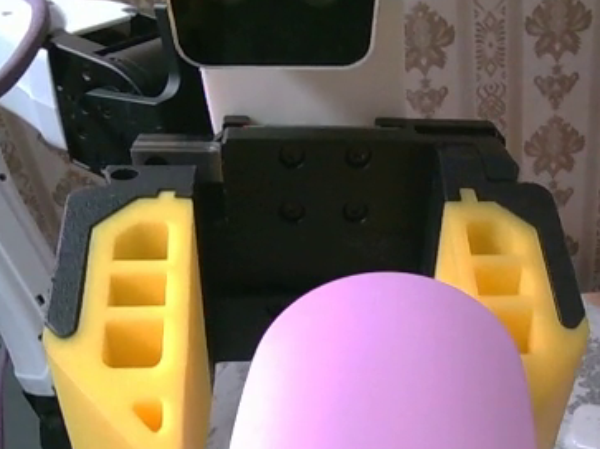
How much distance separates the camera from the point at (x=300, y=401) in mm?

83

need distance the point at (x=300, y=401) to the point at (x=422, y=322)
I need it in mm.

21

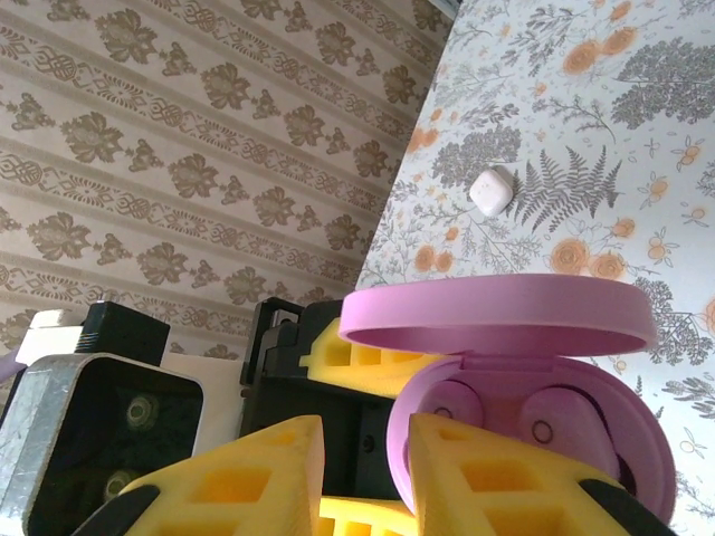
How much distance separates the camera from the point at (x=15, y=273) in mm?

572

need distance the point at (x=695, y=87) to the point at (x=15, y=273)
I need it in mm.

798

